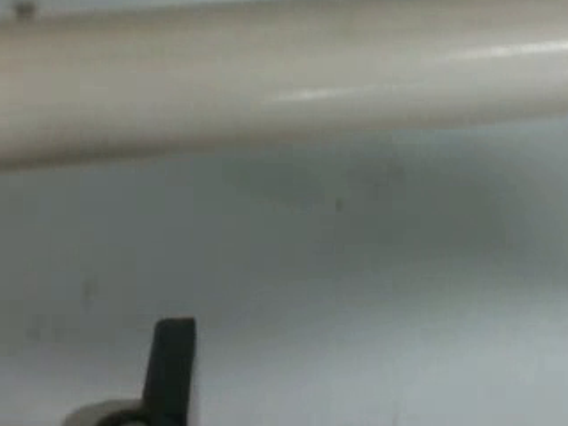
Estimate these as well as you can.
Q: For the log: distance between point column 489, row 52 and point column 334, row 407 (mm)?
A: Approx. 124 mm.
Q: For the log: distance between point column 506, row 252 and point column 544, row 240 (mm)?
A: Approx. 10 mm.
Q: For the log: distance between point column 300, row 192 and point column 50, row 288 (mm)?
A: Approx. 66 mm.
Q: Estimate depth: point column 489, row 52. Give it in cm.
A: Approx. 16 cm.
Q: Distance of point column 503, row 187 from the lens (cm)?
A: Approx. 28 cm.
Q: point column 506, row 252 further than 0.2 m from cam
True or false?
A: True.
